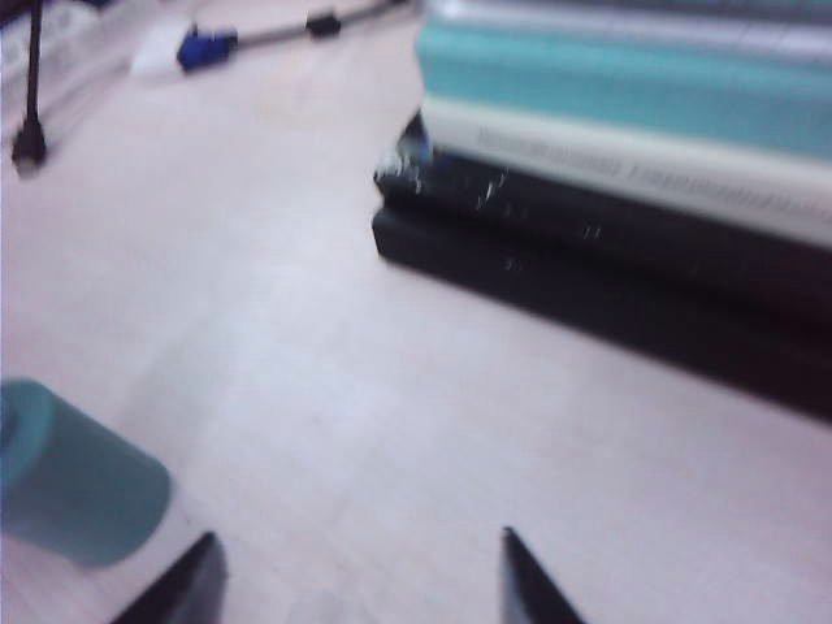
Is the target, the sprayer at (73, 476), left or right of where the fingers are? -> left
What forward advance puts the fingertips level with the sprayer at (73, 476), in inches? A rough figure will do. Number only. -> 3
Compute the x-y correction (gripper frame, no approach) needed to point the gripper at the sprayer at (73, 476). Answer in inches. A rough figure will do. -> left 4 / down 3
